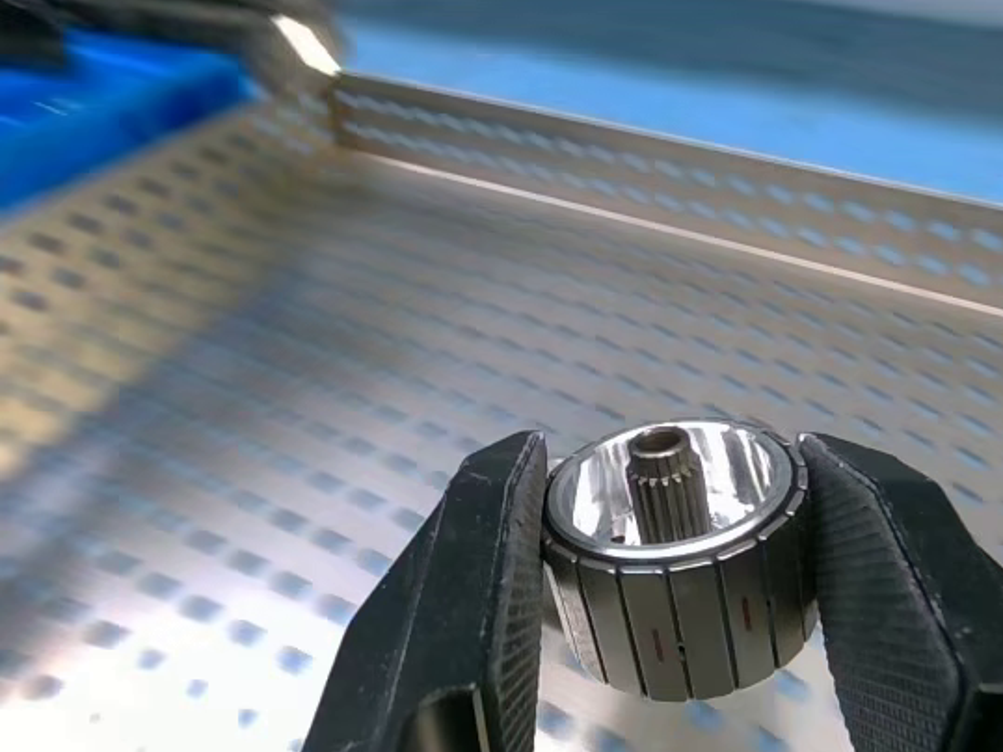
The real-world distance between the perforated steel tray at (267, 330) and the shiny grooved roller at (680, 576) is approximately 220 millimetres.
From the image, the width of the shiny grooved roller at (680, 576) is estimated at 31 millimetres.
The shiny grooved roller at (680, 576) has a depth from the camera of 79 millimetres.
